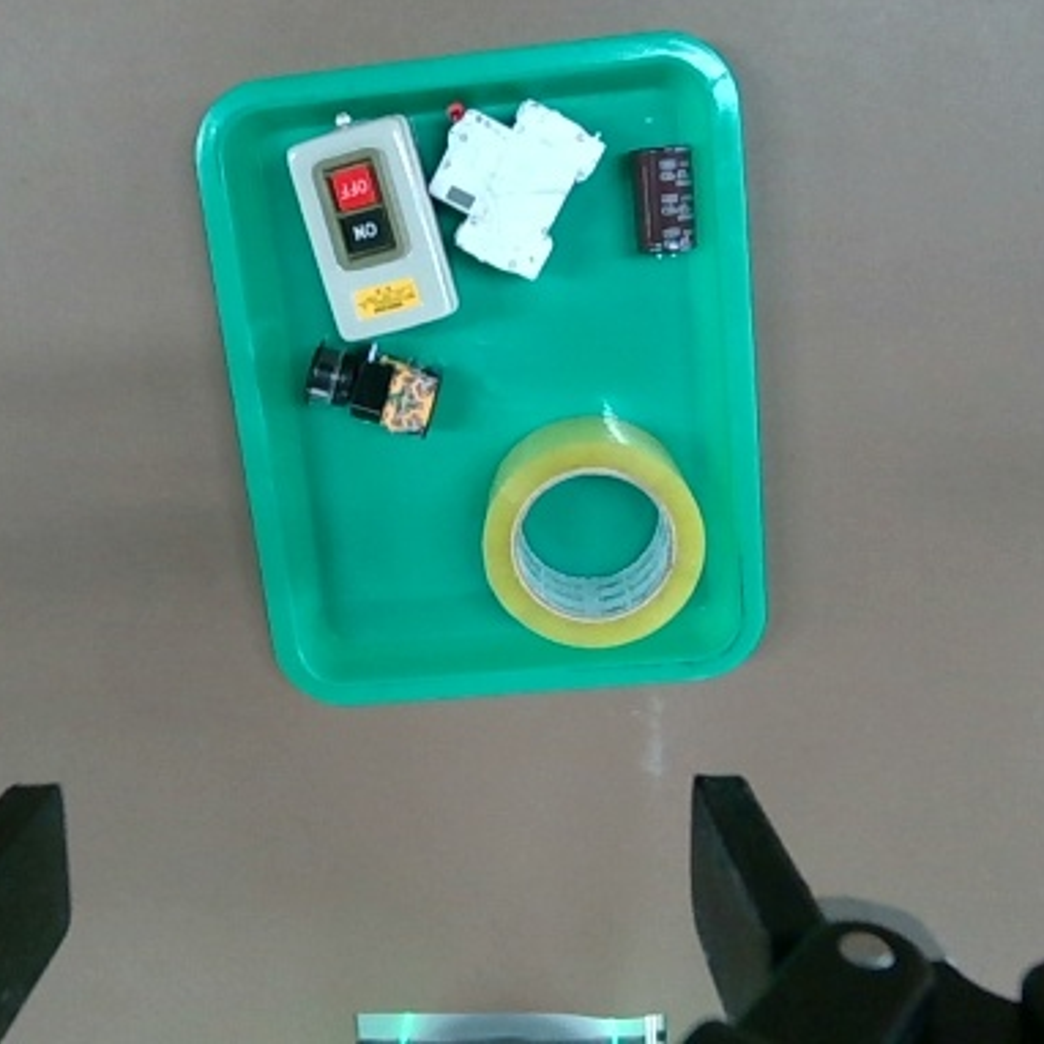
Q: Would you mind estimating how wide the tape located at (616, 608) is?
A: 10.9 cm
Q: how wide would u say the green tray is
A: 26.3 cm
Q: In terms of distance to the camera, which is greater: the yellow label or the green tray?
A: The green tray
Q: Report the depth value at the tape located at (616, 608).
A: 54.8 cm
